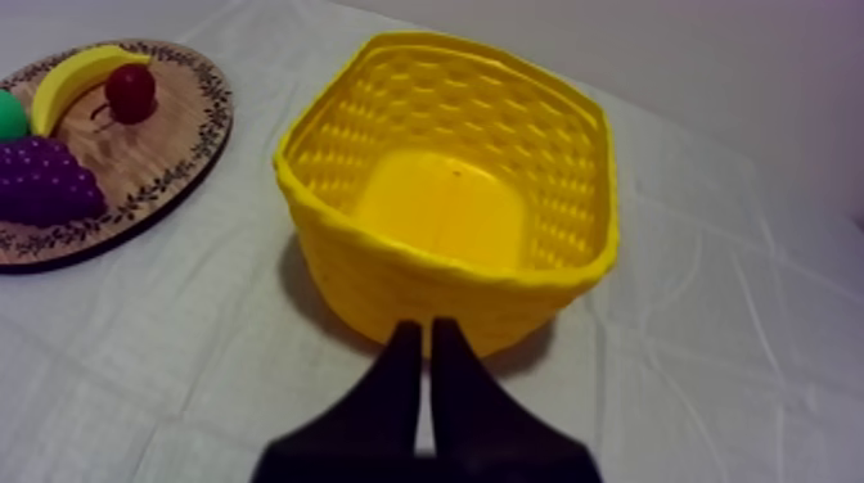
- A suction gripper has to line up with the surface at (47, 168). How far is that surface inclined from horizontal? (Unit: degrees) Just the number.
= 25
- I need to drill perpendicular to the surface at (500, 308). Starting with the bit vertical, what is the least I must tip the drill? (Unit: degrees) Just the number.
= 84
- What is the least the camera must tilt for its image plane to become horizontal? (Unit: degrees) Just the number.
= 43
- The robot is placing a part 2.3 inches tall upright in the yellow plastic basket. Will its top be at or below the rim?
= yes
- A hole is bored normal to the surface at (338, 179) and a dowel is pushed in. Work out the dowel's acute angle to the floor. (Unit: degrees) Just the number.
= 18
